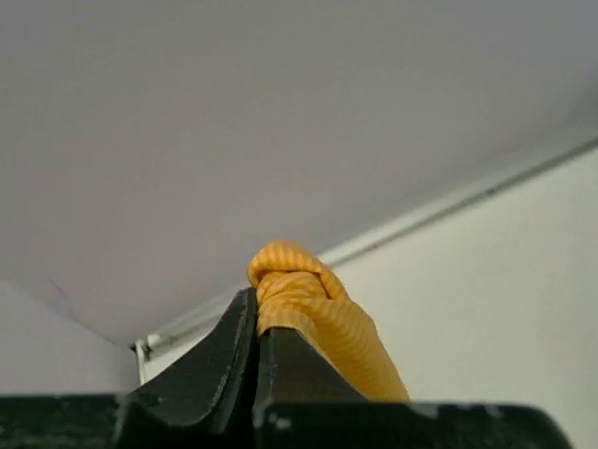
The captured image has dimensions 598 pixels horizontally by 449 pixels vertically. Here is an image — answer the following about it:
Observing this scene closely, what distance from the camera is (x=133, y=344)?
708 millimetres

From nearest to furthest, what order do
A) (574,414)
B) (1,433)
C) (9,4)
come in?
(1,433), (9,4), (574,414)

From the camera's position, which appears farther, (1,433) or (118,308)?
(118,308)

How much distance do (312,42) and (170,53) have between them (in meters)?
0.12

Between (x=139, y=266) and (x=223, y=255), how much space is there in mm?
100

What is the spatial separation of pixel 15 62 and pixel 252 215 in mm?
285

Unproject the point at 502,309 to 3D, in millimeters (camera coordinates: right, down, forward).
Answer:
(222, 93, 569)

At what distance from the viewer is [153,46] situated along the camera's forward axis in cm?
40.1

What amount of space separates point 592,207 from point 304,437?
0.66 meters

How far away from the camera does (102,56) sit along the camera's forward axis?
39.3 centimetres

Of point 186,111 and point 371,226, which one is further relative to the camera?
point 371,226

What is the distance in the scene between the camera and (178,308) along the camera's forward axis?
679 millimetres

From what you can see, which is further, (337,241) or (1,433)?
(337,241)

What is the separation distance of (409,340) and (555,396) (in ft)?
0.50

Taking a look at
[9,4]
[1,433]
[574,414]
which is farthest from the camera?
[574,414]

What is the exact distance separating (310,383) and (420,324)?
1.758ft

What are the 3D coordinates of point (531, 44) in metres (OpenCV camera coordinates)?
(0.226, -0.175, 0.514)

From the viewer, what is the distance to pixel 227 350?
0.10 metres

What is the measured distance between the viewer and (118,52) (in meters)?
0.40

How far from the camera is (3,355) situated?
1.628 ft

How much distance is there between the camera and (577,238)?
58.2cm

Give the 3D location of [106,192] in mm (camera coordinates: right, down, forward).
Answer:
(-186, -31, 497)

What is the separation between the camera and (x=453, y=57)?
498mm
